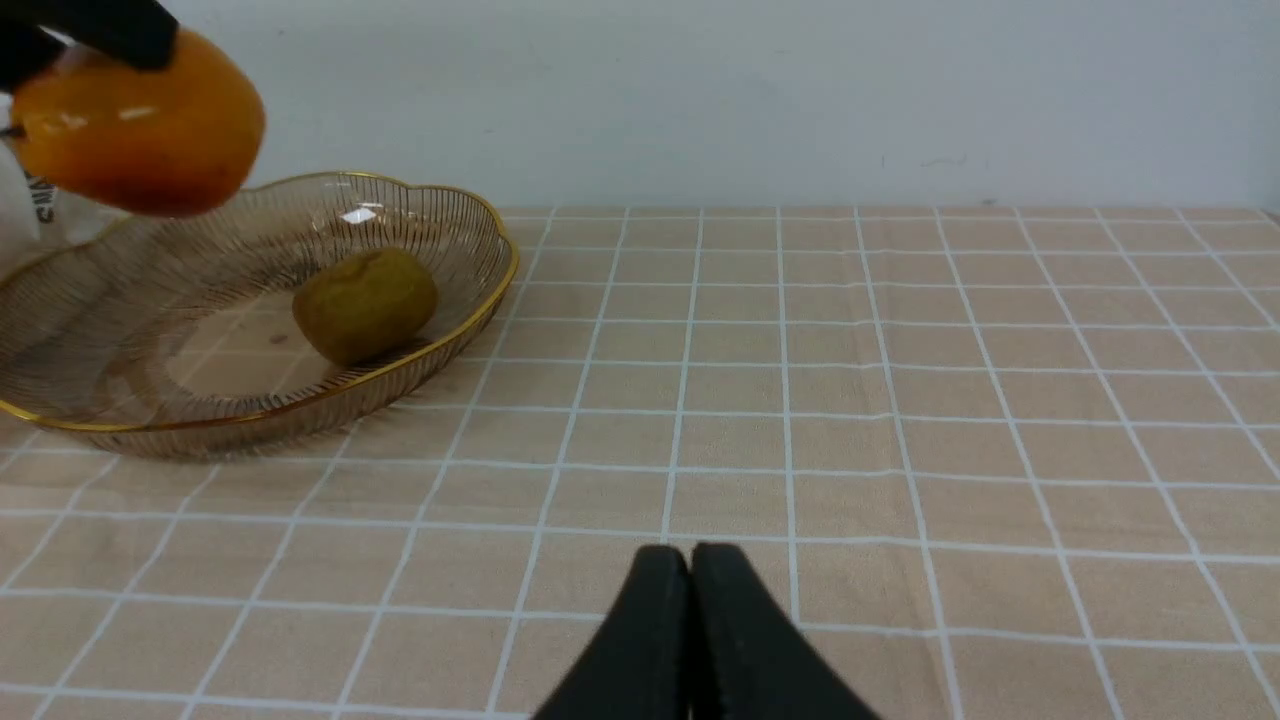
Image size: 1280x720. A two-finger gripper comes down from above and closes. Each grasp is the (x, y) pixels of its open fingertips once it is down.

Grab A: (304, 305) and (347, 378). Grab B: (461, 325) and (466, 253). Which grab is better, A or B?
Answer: A

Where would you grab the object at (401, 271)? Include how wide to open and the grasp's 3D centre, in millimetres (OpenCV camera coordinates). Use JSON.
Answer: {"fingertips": [[278, 348], [461, 302]], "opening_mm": 89, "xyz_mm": [-140, -26, 446]}

